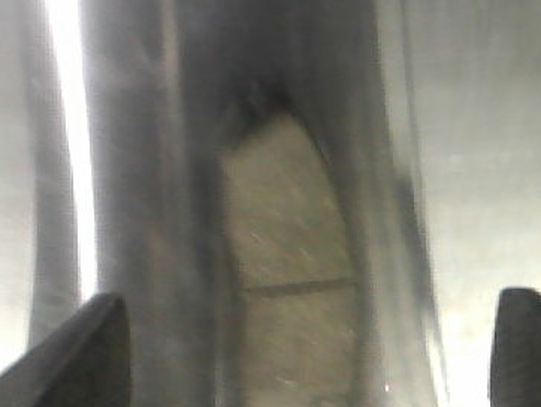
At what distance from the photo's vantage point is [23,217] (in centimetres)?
19.4

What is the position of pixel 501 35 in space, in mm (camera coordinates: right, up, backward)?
(62, 45, -194)

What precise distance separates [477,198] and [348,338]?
51 millimetres

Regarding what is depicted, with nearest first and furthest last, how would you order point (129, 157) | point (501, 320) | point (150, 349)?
1. point (501, 320)
2. point (129, 157)
3. point (150, 349)

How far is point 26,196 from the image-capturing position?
193 mm

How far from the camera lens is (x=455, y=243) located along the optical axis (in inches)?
7.90

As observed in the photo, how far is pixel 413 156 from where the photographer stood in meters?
0.195

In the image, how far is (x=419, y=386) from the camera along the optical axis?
8.05 inches

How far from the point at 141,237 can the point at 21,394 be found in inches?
4.13

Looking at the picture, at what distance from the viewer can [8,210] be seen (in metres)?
0.194

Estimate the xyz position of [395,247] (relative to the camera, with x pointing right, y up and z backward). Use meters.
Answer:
(0.034, -0.012, -0.199)

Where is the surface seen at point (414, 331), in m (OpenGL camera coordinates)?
(0.039, -0.035, -0.203)

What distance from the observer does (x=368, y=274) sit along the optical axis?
7.83 inches

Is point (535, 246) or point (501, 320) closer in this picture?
point (501, 320)

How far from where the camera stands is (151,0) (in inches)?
7.02

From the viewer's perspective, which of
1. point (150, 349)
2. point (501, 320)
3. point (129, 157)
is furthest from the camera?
point (150, 349)

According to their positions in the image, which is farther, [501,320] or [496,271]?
[496,271]

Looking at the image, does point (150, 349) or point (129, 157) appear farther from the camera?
point (150, 349)

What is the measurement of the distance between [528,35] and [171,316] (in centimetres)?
12.1

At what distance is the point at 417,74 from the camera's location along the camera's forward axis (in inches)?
7.63

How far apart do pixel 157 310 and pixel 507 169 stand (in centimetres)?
10.0

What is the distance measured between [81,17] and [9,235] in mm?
59

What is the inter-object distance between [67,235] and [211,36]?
0.064 metres
